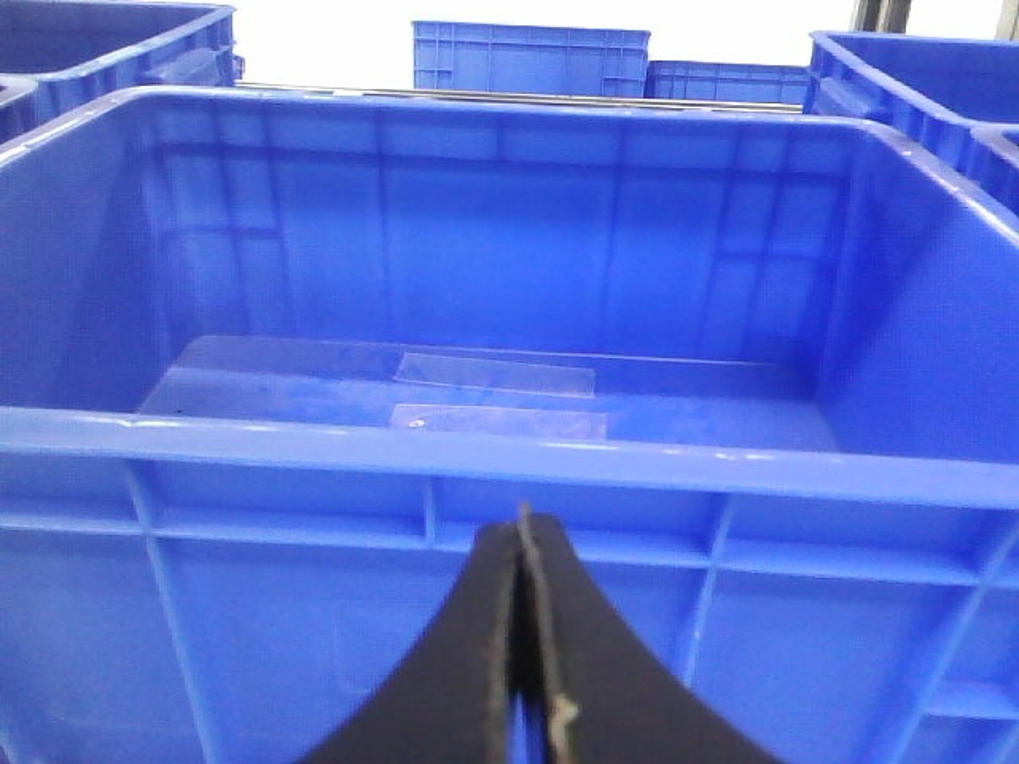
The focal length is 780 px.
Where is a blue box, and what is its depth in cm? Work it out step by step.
Pixel: (457, 56)
Edge pixels: (414, 54), (647, 64)
Size in the image = √((647 − 414)² + (64 − 54)²) = 233 px
Actual size ≈ 41.9 cm
Depth = focal length × actual size ÷ size in the image = 780 × 41.9 ÷ 233 = 140.3 cm
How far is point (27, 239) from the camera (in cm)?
34.9
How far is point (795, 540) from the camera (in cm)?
19.1
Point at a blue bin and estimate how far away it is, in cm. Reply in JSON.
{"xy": [312, 330], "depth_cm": 51.8}
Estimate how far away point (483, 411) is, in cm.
46.7
